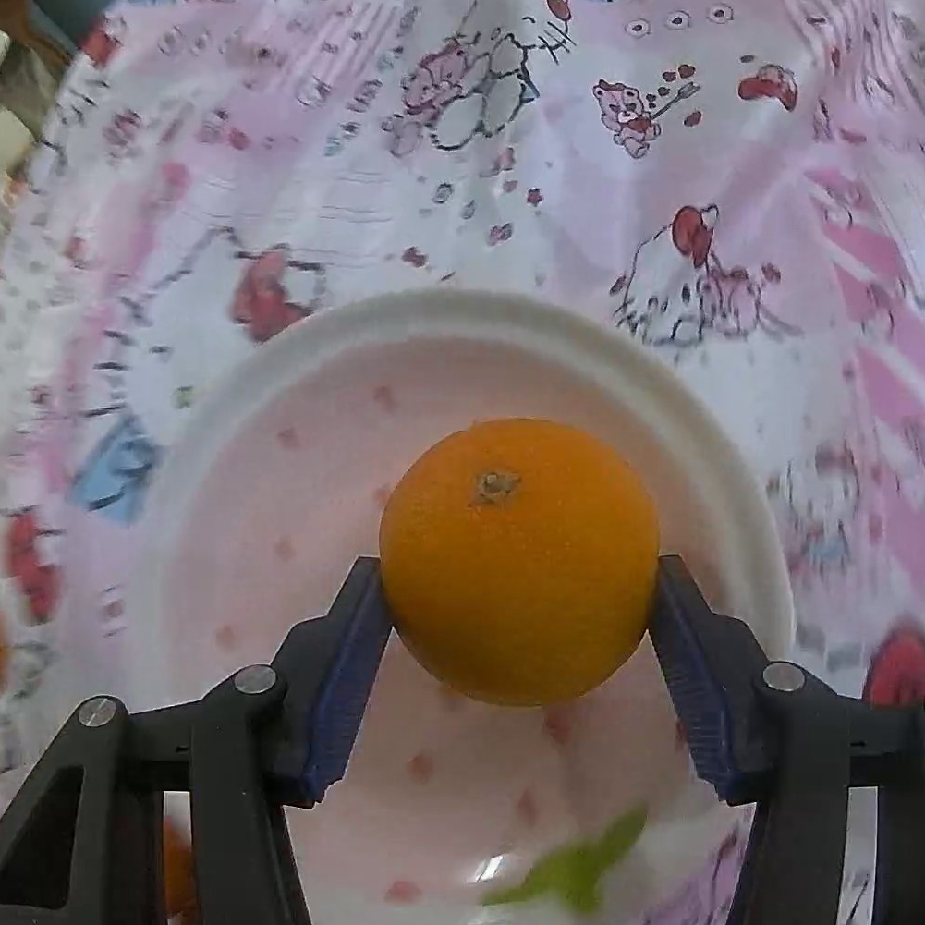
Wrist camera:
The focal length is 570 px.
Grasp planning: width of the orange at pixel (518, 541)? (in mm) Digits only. 53
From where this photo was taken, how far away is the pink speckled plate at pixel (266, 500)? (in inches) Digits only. 6.9
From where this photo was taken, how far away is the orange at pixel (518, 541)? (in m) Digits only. 0.097
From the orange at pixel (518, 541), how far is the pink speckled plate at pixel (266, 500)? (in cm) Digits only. 11.6
